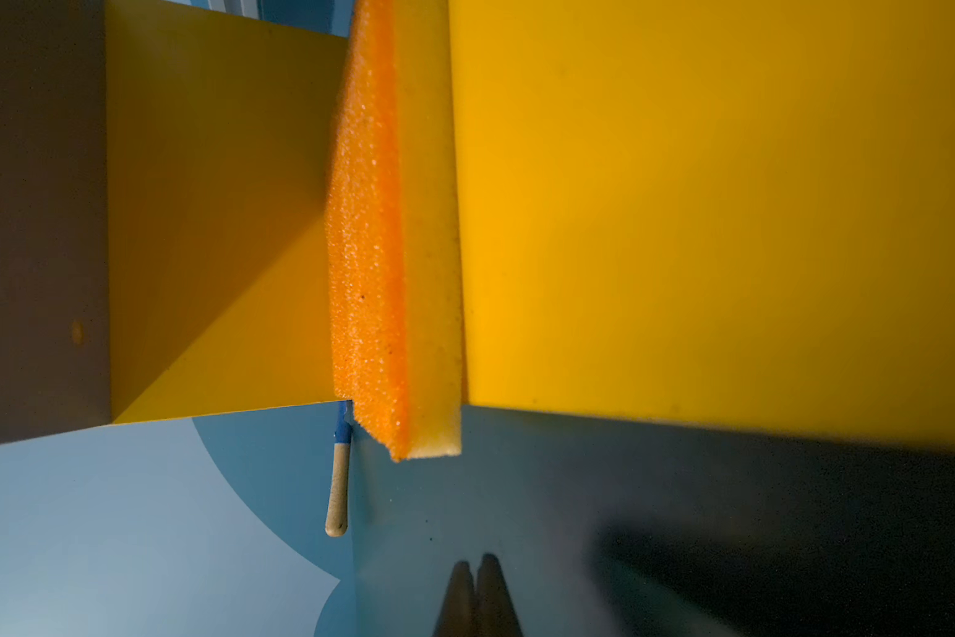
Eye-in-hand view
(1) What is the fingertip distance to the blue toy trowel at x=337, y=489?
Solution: Straight-line range from the fingertips to the blue toy trowel at x=337, y=489: 39.4 cm.
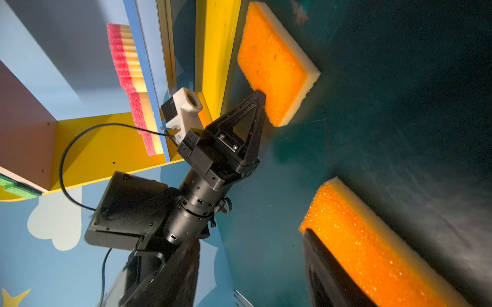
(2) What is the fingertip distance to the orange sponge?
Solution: Straight-line range from the fingertips to the orange sponge: 14.7 cm.
